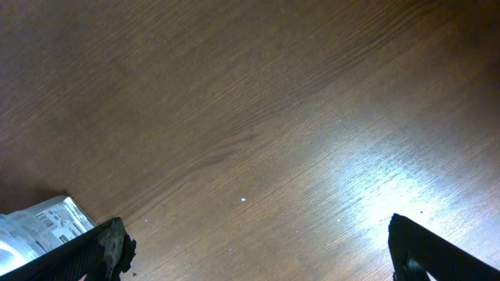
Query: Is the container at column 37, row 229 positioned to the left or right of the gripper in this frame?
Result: Left.
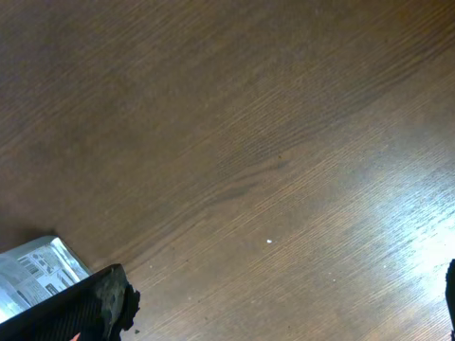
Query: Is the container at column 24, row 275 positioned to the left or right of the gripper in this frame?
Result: Left.
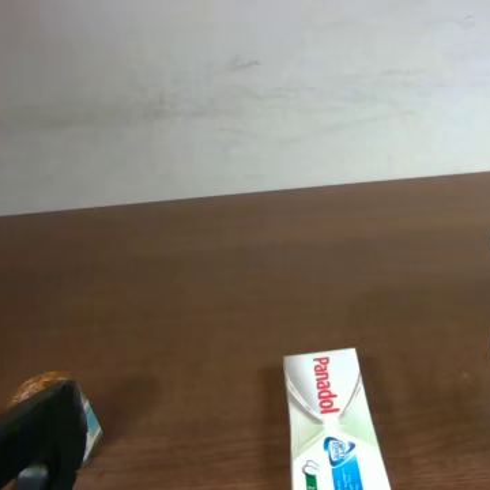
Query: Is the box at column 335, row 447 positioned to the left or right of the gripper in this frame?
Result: Right.
